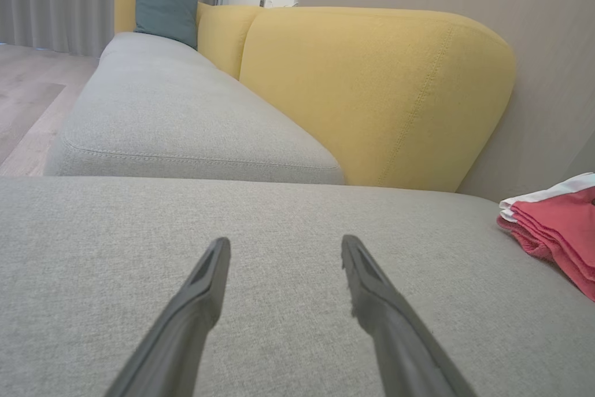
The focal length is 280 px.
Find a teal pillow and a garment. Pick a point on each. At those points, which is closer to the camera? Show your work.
Teal pillow: pixel (166, 21), depth ≈ 211.2 cm
Garment: pixel (579, 243), depth ≈ 32.5 cm
Compare the depths: 32.5 < 211.2
Answer: garment
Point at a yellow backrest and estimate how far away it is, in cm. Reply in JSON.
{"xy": [377, 87], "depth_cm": 61.8}
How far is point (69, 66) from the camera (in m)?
2.248
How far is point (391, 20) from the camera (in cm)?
61.2
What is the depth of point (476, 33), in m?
0.521
